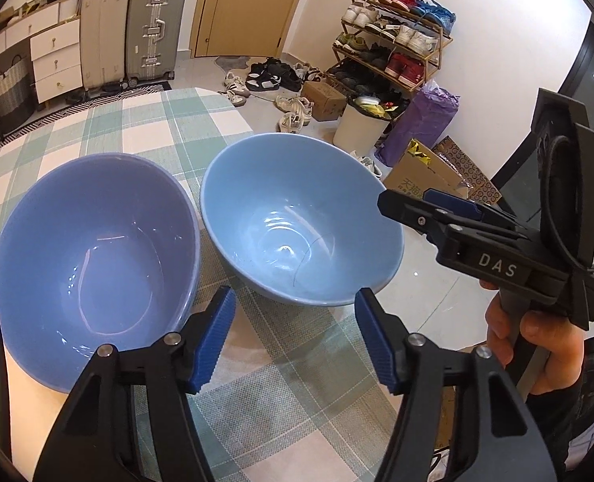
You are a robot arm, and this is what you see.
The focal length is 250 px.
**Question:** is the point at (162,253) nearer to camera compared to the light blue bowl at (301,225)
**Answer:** Yes.

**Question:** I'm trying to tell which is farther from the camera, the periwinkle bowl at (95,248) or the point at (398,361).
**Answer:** The periwinkle bowl at (95,248).

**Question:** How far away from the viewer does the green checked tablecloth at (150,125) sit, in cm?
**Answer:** 37.1 cm.

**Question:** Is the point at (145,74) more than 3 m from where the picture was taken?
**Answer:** No.

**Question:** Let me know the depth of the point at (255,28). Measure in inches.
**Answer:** 76.2 in.

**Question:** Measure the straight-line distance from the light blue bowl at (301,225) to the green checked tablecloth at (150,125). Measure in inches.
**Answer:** 14.2 in.

